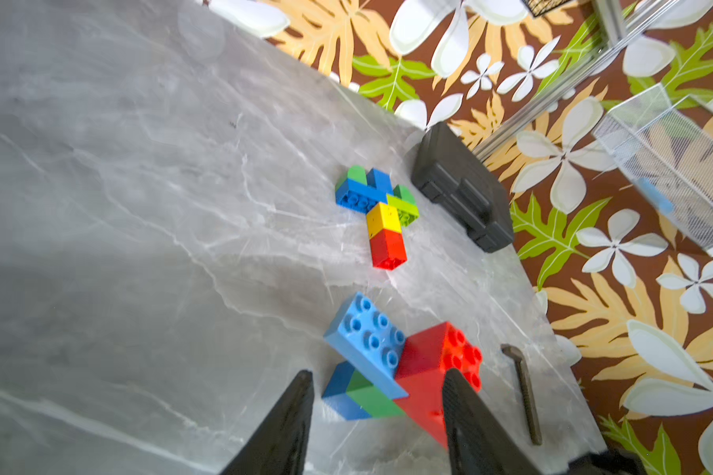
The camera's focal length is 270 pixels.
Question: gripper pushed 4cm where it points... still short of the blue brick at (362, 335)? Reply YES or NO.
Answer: YES

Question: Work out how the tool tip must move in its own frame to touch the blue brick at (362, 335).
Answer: 1.0cm to the left / 4.1cm down / 6.1cm forward

